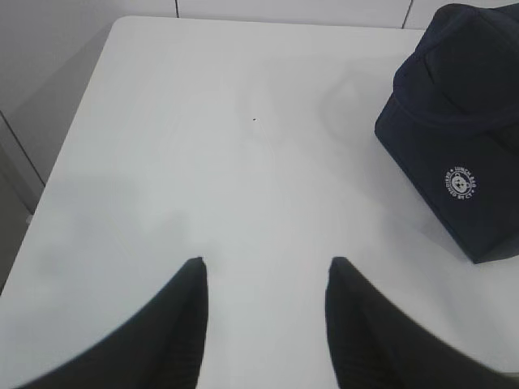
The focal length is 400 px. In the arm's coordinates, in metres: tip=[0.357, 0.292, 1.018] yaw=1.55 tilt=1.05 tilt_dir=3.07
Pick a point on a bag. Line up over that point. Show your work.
Bag: at (448, 125)
Going straight down, the gripper lands: below the picture
Offset right in the picture ≈ 0.170 m
Offset up in the picture ≈ 0.207 m
Picture right, in the arm's axes = (cos(yaw), sin(yaw)) = (cos(1.55), sin(1.55)) = (0.021, 1.000)
Picture up, in the arm's axes = (-sin(yaw), cos(yaw)) = (-1.000, 0.021)
Move = offset right × picture right + offset up × picture up = 0.170 × (0.021, 1.000) + 0.207 × (-1.000, 0.021) = (-0.203, 0.174) m
New position = tip + move = (0.357, 0.292) + (-0.203, 0.174) = (0.154, 0.466) m
Distance to move = √((-0.203)² + 0.174²) = 0.267 m
Lined up to begin with (within 0.02 m)? 0.267 ≥ 0.02, so no
